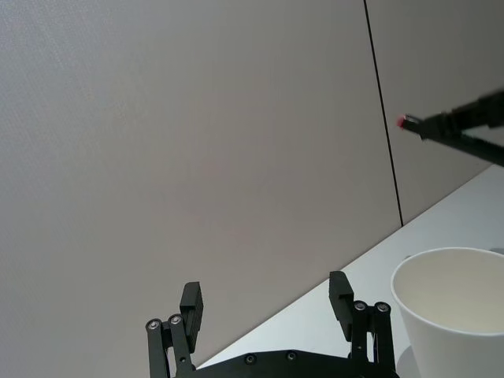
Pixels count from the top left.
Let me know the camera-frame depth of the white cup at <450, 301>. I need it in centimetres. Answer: 24.5 cm.
